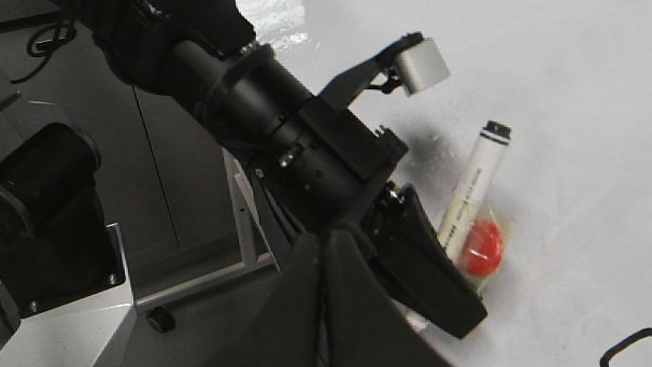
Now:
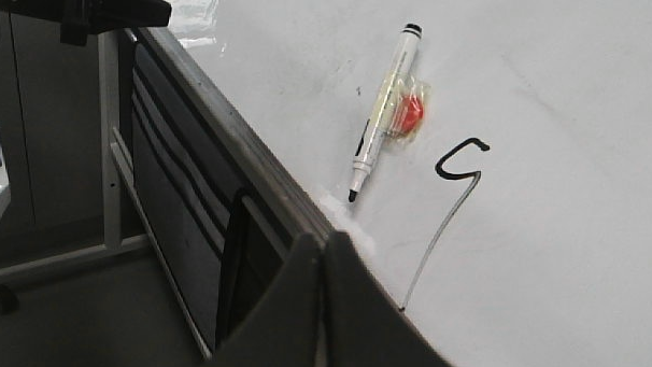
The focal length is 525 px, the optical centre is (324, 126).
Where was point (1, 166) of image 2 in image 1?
[125, 280]
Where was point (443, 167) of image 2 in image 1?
[611, 365]
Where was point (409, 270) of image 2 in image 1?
out of view
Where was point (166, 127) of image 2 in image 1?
hidden
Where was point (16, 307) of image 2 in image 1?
[172, 325]
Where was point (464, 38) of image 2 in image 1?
[626, 169]
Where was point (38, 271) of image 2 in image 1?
[187, 290]
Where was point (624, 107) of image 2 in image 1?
out of view
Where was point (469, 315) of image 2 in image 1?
out of view
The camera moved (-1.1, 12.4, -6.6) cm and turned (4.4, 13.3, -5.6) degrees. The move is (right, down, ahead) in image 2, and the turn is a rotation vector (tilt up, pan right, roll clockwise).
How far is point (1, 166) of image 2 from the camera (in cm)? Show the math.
Match in image 1: (125, 280)
Lens distortion: small
Corrected for the turn = (125, 280) rotated by (-4.4, -13.3, 5.6) degrees = (-59, 319)
Parallax in y = 319 - 166 = 153 px
Pixels from centre = 319 - 126 = 193 px
Depth = (focal length · move down - pixels from centre · move ahead) / parallax = (525 · 12.4 - 193 · (-6.6)) / 153 = (6510 - (-1273.8)) / 153 = 7783.8 / 153 = 50.9 cm
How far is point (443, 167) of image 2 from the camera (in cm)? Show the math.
Match in image 1: (611, 365)
Lens distortion: small
Corrected for the turn = (611, 365) rotated by (-4.4, -13.3, 5.6) degrees = (452, 412)
Parallax in y = 412 - 167 = 245 px
Pixels from centre = 412 - 126 = 286 px
Depth = (focal length · move down - pixels from centre · move ahead) / parallax = (525 · 12.4 - 286 · (-6.6)) / 245 = (6510 - (-1887.6)) / 245 = 8397.6 / 245 = 34.3 cm
